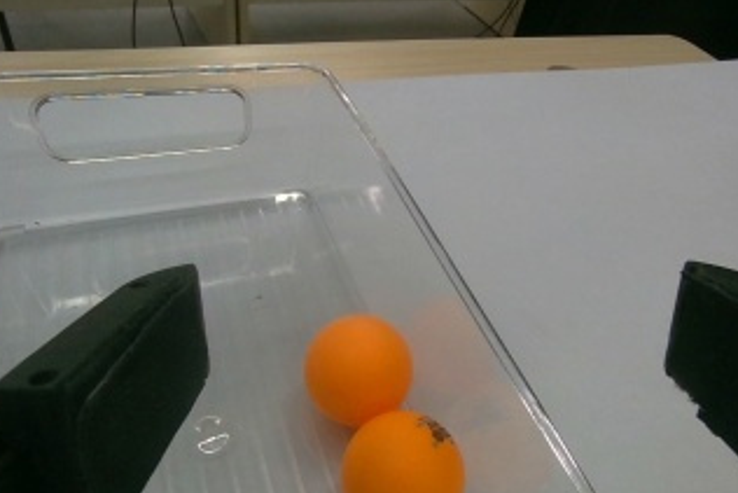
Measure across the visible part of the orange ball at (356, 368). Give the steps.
Physical size ~ 3.9 cm
Opposite edges: (310, 389), (408, 346)
Size in pixels = sqrt((408 - 310)**2 + (389 - 346)**2) = 107 px
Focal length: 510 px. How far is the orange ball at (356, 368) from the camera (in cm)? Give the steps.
Depth = focal length * physical size / size in pixels = 510 * 3.9 / 107 = 18.6 cm
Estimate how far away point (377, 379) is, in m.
0.18
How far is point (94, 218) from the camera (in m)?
0.25
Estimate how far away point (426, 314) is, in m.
0.19
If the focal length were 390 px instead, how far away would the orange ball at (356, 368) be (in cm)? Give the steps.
Depth = focal length * physical size / size in pixels = 390 * 3.9 / 107 = 14.2 cm
